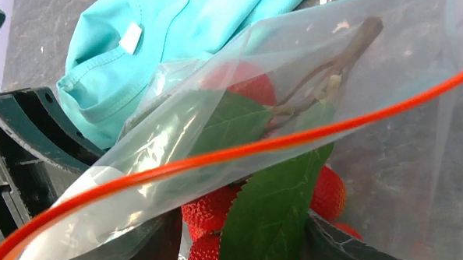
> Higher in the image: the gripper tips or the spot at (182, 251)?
The gripper tips
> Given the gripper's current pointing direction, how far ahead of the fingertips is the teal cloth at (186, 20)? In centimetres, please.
16.7
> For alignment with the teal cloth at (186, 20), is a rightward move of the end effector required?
No
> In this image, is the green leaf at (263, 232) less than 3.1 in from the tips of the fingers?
Yes
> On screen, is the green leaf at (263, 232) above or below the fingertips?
Below
